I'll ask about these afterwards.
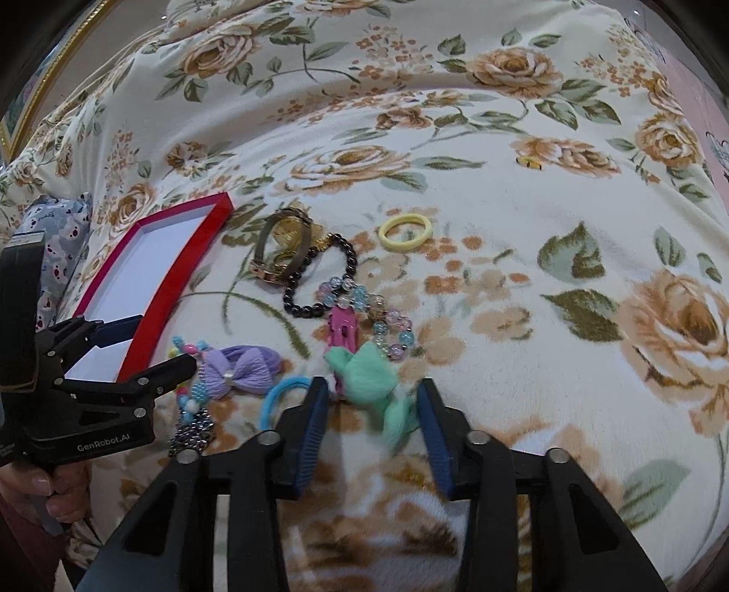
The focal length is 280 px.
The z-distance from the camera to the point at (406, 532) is 8 centimeters.
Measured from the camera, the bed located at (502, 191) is 21 centimeters away.
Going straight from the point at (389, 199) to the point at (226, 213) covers 20 centimeters.
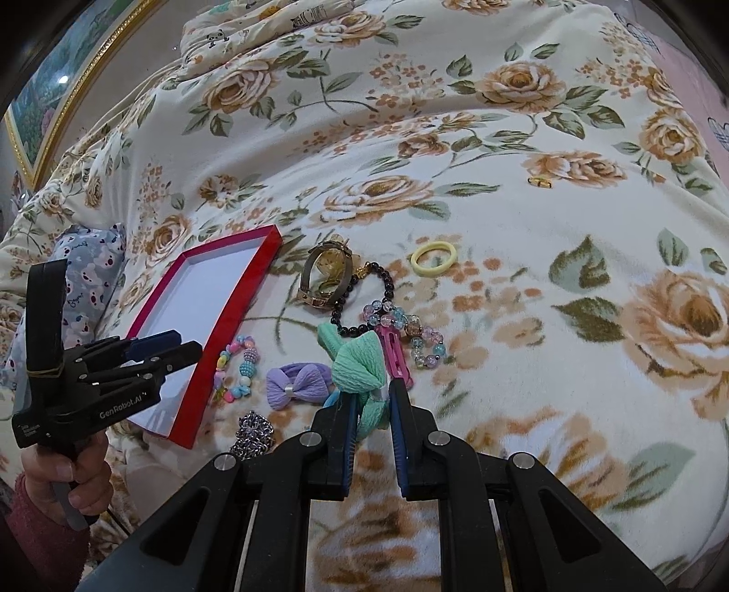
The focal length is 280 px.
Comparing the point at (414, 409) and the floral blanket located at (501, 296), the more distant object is the floral blanket located at (501, 296).
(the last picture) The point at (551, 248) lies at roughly 19 centimeters from the camera.
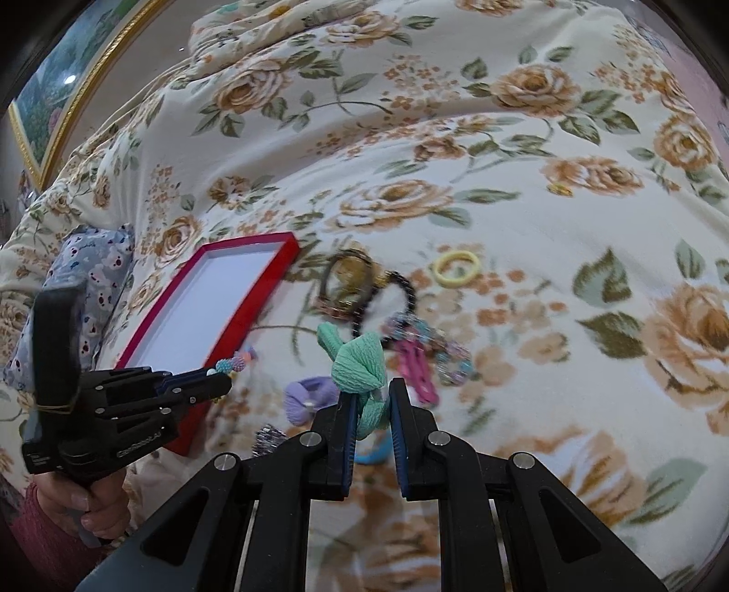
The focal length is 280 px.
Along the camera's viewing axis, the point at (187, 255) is 51 centimeters out.
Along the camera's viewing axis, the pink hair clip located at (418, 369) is 18 centimeters out.
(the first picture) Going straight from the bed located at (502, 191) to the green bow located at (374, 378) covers 20 centimeters.
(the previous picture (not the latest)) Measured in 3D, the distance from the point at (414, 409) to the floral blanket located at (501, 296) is 13 centimeters.
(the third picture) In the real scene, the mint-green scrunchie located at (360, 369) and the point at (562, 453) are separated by 11 centimeters, point to point.
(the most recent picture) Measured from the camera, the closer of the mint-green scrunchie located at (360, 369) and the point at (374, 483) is the mint-green scrunchie located at (360, 369).
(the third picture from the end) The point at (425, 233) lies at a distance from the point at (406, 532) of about 18 centimeters.
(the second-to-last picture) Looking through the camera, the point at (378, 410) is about 10 centimeters away.
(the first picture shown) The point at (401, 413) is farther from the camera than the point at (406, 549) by 4 centimeters.
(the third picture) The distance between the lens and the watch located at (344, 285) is 27 centimeters.
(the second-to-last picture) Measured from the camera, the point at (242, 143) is 47 centimeters away.
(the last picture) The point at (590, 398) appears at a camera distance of 12 centimeters.
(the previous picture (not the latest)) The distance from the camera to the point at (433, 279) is 22 centimeters.
